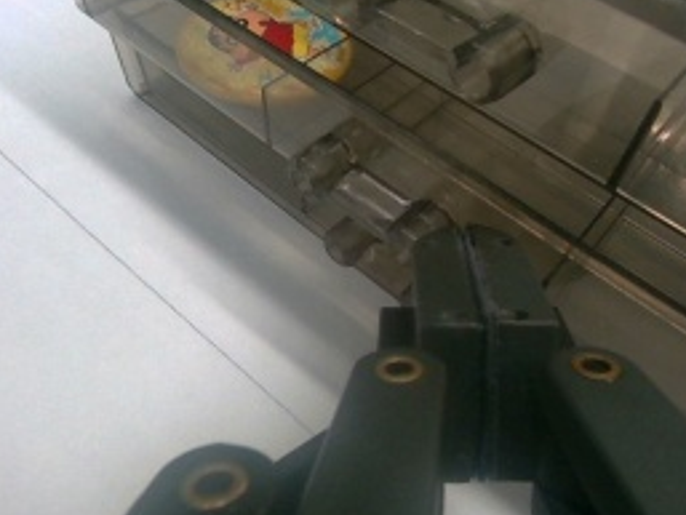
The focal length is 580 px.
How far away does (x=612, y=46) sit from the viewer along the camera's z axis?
0.245ft

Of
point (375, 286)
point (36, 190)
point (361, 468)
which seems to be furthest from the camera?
point (36, 190)

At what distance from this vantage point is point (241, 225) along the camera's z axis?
0.175 m

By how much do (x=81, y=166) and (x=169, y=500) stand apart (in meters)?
0.154

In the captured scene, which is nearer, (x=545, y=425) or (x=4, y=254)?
(x=545, y=425)

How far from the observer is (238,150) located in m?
0.179

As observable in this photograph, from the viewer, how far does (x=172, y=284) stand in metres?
0.164

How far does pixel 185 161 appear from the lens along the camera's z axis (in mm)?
189

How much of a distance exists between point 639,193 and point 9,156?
18.3 cm

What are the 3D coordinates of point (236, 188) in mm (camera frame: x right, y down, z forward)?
(-32, -21, 183)

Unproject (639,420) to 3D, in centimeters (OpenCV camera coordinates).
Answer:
(3.1, 1.7, 5.8)

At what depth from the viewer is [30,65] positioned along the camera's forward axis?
215mm

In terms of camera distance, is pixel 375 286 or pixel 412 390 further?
pixel 375 286

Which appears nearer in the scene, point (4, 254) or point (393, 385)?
point (393, 385)

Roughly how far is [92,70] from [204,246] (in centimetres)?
9.0

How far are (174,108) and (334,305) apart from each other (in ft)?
0.281

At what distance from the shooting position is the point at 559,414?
0.208 ft

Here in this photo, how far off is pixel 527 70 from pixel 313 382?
9.3 cm

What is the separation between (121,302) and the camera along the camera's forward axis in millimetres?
161

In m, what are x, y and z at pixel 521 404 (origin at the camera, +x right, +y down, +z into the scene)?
(0.023, 0.019, 0.074)

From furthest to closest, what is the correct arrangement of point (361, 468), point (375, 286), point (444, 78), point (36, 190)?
point (36, 190) > point (375, 286) > point (444, 78) > point (361, 468)

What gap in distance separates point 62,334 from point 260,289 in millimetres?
50

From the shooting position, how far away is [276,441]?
0.458 feet
